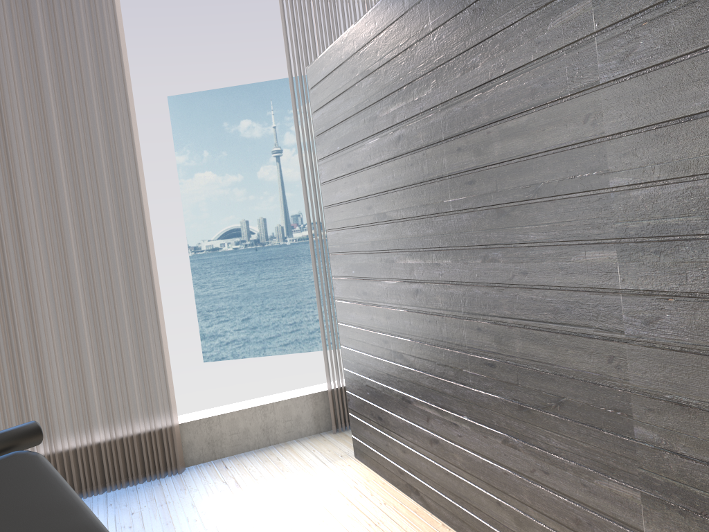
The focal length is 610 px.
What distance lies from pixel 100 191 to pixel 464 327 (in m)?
2.18

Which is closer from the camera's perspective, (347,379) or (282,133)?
(347,379)

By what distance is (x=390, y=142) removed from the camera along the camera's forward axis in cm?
253

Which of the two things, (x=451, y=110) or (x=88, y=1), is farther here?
(x=88, y=1)

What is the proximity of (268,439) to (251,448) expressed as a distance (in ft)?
0.37

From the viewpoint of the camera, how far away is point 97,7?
3.31 m

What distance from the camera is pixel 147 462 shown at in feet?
11.2

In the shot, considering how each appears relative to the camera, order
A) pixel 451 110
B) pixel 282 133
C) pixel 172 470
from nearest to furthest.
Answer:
pixel 451 110
pixel 172 470
pixel 282 133

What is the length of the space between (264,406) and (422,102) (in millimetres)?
2239

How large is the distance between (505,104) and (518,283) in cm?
54

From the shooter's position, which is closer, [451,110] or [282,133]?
[451,110]

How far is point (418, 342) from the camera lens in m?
2.54

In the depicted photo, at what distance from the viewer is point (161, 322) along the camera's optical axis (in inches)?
136

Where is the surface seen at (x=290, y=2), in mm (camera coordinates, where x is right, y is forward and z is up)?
(-389, 3731, 1601)

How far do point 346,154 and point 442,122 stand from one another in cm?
87

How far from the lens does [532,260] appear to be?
1.81 m

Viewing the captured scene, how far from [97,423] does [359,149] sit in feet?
6.66

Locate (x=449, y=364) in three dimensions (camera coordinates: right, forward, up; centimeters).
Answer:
(36, 233, -38)

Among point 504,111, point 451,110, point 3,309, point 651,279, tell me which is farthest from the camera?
point 3,309

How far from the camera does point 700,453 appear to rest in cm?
138

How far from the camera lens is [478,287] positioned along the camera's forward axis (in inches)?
82.0

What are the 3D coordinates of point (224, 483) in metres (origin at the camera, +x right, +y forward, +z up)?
(-0.69, 3.26, -1.15)

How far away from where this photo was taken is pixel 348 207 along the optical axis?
9.89 ft
